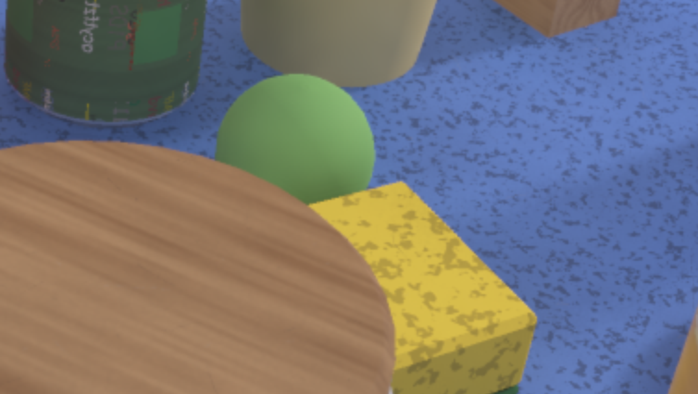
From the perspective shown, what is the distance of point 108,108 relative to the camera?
1.474ft

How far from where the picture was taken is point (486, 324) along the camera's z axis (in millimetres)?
370

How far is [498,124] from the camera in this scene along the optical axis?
488 mm

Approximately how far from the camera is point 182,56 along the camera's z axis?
0.45 meters

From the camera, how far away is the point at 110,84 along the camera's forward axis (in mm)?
445

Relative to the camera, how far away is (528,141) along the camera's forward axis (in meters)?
0.48

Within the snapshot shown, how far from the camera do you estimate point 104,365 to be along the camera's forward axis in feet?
0.75
